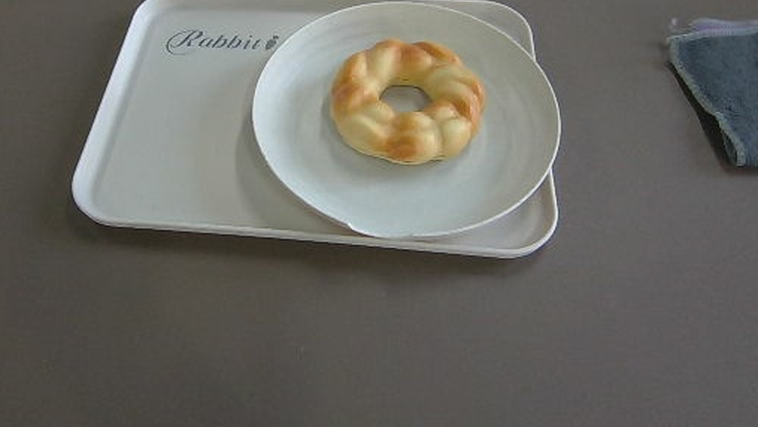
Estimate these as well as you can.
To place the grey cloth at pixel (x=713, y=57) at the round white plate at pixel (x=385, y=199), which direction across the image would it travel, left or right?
left

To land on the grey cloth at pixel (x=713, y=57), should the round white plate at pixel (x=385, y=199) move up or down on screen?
up

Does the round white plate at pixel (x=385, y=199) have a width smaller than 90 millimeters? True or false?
false

